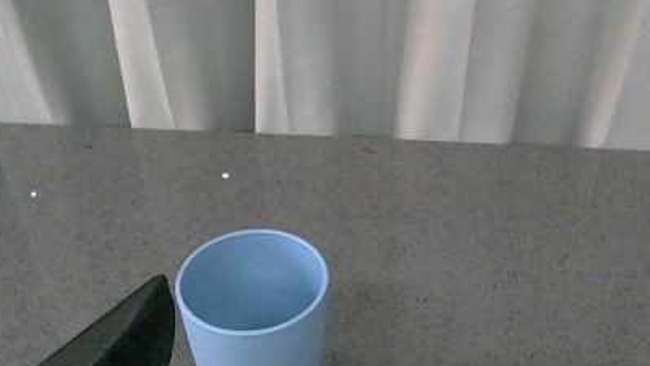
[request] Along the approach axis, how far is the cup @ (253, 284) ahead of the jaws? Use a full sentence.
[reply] Projected onto the approach axis, the distance from the fingertips to the cup @ (253, 284) comes to 22.2 centimeters.
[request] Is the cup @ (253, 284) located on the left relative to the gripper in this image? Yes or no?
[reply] yes
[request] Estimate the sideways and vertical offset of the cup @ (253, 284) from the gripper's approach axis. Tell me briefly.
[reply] You'd move 8.2 centimeters to the left and 18.7 centimeters down.
